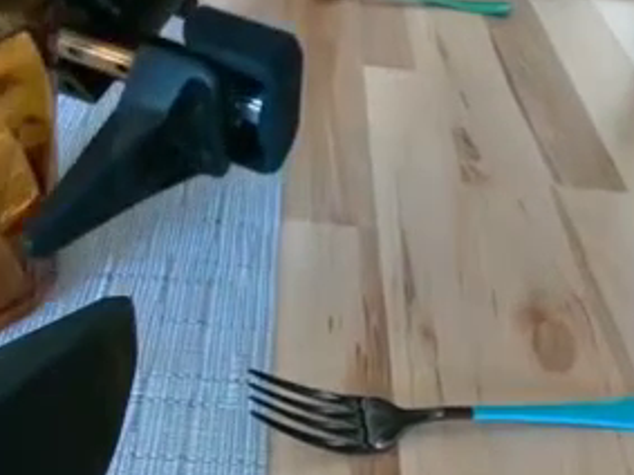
Operator: Depth of the fork at (491, 411) from the viewer?
Robot: 9.9 inches
Operator: Checking: how far is the spot at (348, 422) from my camera right now?
Robot: 9.6 inches
Operator: How far off is the spot at (16, 444) from whoever took this picture?
Robot: 3.0 inches
Operator: The spot at (216, 133) is how far from the camera?
Robot: 10.1 inches
Operator: Depth-wise, the spot at (476, 254) or the spot at (34, 455): which comes first?
Robot: the spot at (34, 455)
Operator: I need to know if the spot at (79, 440) is closer than 5 inches to the camera.
Robot: yep
Operator: depth of the spot at (211, 321)
Robot: 10.7 inches
